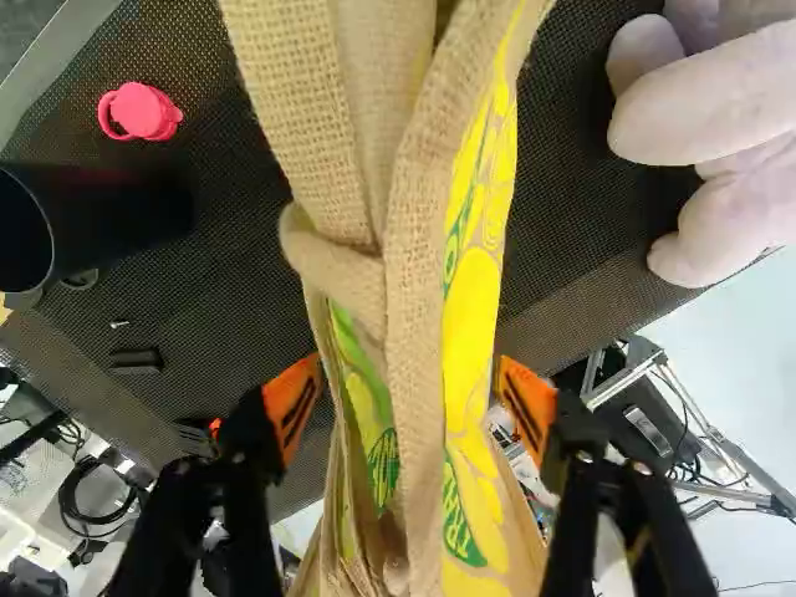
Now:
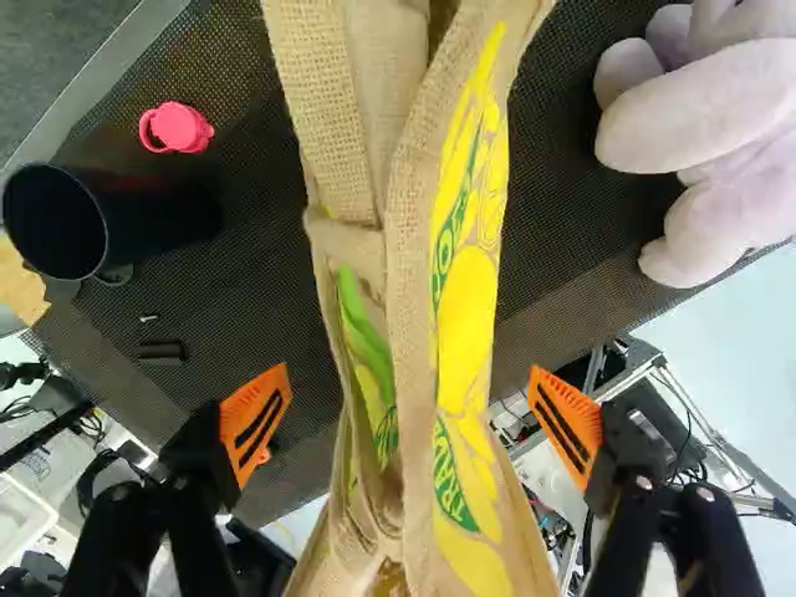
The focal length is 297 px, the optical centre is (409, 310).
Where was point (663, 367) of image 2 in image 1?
[664, 364]
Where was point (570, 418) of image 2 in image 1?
moved
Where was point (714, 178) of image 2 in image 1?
[736, 172]
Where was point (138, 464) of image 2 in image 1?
[120, 470]
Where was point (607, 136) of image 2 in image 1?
[621, 123]
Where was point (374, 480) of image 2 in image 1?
[372, 530]
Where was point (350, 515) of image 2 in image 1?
[343, 568]
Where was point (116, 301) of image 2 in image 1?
[82, 306]
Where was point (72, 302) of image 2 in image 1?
[36, 308]
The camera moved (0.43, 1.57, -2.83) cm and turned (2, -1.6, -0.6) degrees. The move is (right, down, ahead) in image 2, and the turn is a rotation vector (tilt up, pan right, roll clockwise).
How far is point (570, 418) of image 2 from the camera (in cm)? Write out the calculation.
Match in image 1: it moved, so can't triangulate
Estimated depth ≈ 13.5 cm
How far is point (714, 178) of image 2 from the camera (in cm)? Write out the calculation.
Match in image 1: (736, 172)
Lens distortion: too large to triangulate
Estimated depth ≈ 26.4 cm
